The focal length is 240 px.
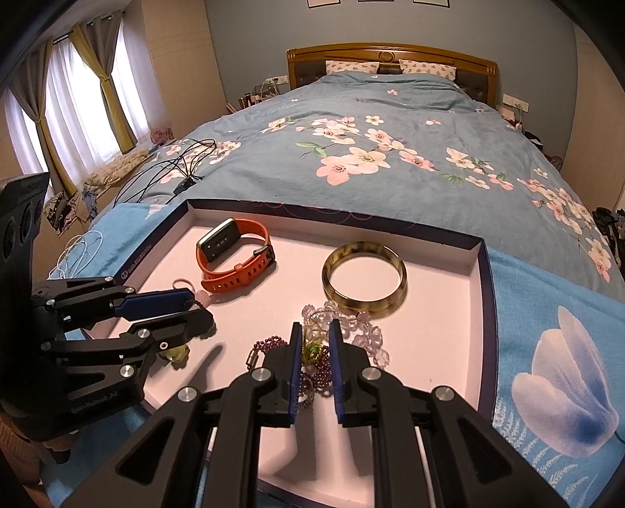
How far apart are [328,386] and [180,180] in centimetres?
73.5

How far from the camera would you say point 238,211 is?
22.3 cm

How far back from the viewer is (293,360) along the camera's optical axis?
0.296 feet

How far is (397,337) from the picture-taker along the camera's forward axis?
14.2cm

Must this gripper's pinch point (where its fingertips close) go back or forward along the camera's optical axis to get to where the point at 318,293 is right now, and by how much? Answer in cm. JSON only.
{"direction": "forward", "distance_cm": 4.3}

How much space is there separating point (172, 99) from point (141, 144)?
0.56 metres

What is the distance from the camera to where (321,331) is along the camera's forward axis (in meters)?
0.15

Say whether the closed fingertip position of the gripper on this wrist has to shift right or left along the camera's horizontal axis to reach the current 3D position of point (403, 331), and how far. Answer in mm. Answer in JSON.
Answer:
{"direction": "right", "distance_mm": 57}

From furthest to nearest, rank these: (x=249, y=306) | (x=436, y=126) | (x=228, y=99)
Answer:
(x=228, y=99), (x=436, y=126), (x=249, y=306)

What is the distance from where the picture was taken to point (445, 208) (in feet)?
1.07

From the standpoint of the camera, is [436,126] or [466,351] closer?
[466,351]

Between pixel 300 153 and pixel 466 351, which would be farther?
pixel 300 153

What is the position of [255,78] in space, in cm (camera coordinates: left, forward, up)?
(61.7, 187.5, 202.8)

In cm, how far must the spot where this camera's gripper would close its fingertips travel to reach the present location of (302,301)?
4.4

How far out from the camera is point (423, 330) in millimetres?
142

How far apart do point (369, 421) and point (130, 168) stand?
2.35m

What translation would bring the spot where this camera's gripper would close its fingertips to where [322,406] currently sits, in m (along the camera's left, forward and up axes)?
(-0.004, -0.009, -0.040)

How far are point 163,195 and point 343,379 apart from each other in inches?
28.10

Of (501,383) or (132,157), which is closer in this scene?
(501,383)

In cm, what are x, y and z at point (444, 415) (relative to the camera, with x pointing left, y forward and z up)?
(-4.0, 5.5, -4.4)

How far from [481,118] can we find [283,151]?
44.79 inches

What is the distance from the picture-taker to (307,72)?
5.225 feet

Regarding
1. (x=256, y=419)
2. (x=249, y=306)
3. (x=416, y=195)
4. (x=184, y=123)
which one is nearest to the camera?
(x=256, y=419)

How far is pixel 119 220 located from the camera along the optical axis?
31.3 cm

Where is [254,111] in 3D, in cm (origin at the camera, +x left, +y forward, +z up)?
(31.2, 102.5, 83.5)

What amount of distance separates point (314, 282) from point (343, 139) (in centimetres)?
44.1

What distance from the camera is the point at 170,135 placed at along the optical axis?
182.5cm
